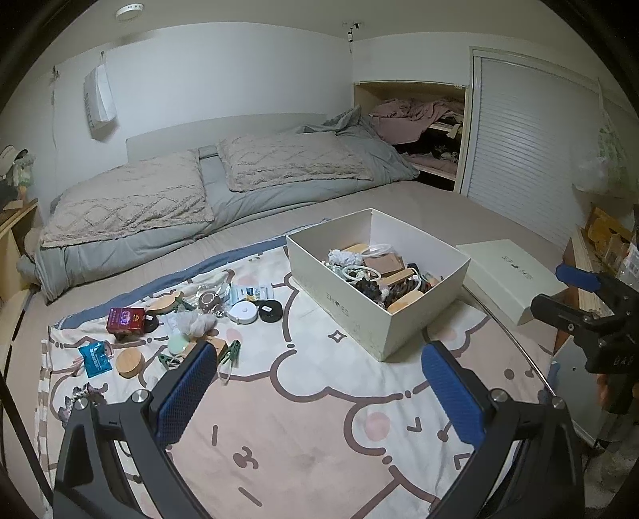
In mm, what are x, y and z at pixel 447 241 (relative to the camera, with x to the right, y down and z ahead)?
(439, -110, 742)

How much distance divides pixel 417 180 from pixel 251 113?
1.022m

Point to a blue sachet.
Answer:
[95,358]

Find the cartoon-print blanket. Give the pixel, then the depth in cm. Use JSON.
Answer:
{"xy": [304, 431], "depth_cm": 28.9}

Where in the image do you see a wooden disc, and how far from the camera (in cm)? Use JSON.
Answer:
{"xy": [130, 362], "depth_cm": 34.5}

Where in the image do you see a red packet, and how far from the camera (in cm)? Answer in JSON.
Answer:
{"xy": [126, 320], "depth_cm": 39.1}

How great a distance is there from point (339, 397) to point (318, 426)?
0.058 m

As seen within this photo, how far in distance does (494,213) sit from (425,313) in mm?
934

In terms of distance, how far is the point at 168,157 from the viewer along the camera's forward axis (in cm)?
82.8

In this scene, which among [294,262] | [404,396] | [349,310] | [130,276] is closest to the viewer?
[404,396]

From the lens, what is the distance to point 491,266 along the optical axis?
1.776 feet

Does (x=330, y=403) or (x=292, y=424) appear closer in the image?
(x=292, y=424)

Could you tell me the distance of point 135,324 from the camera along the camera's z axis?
395 millimetres

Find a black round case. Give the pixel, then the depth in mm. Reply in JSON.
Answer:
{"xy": [270, 310], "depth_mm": 478}

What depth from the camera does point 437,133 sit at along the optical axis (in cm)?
114.3

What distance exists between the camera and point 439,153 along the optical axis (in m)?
1.226

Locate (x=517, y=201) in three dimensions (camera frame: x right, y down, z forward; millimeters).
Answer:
(955, -345, 839)

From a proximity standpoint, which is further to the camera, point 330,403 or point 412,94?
point 412,94

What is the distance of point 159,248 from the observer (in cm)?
69.8

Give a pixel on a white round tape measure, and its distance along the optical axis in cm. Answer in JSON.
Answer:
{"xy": [245, 311], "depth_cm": 47.3}

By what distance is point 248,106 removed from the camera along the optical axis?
1.041m

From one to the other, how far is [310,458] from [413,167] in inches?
57.04

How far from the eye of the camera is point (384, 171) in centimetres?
119.5
